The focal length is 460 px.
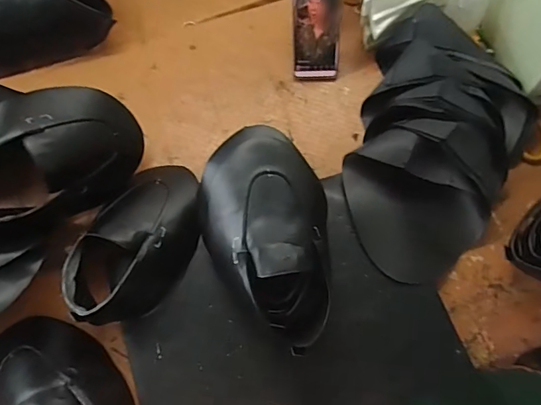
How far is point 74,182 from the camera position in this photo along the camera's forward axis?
594mm

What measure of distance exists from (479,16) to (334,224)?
412 millimetres

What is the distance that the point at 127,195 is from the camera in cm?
63.8

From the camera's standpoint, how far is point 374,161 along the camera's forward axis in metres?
0.668

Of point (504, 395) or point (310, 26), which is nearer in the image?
point (310, 26)

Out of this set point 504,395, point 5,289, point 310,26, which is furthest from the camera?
point 504,395

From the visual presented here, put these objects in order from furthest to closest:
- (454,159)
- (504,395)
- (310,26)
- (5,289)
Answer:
(504,395) → (310,26) → (454,159) → (5,289)

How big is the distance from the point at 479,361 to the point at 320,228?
0.270 meters

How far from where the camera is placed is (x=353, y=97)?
0.751m

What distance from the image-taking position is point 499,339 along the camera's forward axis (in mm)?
596

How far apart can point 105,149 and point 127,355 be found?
279 millimetres

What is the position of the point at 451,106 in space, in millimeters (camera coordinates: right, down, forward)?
(257, -136, 648)

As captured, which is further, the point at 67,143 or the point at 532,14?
the point at 532,14

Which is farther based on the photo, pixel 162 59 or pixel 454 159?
pixel 162 59

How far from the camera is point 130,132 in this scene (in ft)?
2.190

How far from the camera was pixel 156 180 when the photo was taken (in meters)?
0.669

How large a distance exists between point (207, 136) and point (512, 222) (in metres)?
0.477

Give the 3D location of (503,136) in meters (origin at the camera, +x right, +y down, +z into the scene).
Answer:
(0.344, -0.097, 0.671)

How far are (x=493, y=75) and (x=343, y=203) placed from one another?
0.320 m

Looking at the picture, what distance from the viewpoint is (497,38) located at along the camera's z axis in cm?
74.1

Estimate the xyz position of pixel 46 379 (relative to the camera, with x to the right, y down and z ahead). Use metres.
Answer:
(-0.272, 0.215, 0.554)

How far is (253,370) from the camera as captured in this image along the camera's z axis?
563 millimetres

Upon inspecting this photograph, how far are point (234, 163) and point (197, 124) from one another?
0.197m
